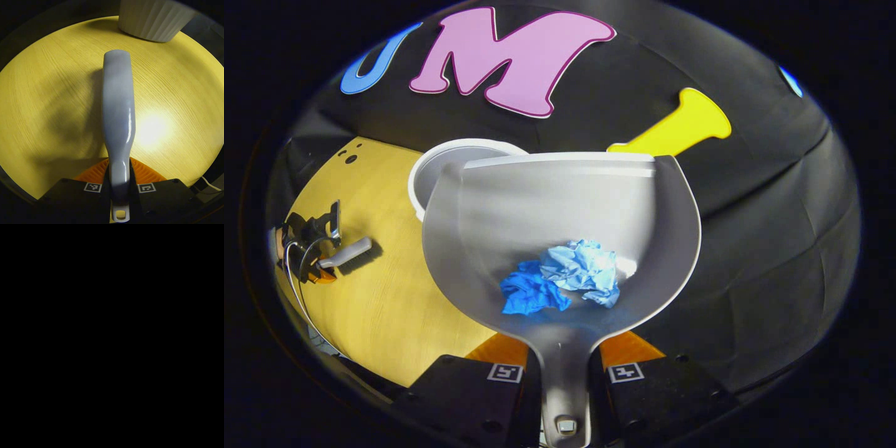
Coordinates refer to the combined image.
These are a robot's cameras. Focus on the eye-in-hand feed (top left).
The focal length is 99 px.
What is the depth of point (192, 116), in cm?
16.3
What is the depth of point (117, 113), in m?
0.095
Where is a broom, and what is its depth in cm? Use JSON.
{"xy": [117, 112], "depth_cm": 9.5}
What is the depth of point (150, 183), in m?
0.065
